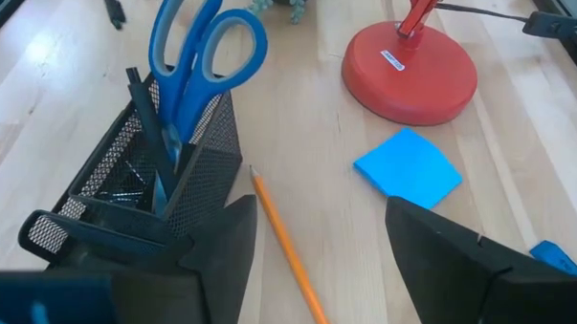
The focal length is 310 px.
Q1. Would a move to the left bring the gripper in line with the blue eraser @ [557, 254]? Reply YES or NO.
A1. NO.

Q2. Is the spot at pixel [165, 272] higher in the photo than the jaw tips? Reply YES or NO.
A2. NO.

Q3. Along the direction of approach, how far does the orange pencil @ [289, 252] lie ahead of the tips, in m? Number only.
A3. 0.110

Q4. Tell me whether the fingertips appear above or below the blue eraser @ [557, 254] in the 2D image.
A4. Above.

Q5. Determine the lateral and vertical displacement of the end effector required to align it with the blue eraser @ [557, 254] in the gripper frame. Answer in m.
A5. right by 0.209; down by 0.103

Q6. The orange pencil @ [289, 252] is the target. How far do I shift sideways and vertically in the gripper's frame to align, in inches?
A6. left by 0.5; down by 3.7

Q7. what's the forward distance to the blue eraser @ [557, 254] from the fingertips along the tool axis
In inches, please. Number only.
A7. 4.7

